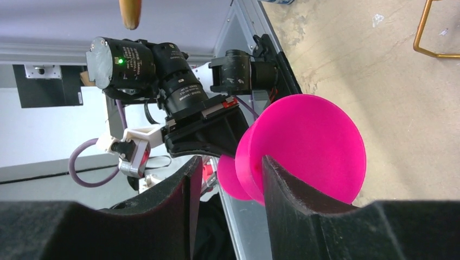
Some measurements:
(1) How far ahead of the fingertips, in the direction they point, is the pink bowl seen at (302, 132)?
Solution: I'd say 2.1 cm.
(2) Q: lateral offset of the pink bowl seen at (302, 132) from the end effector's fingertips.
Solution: About 4.9 cm to the right, I think.
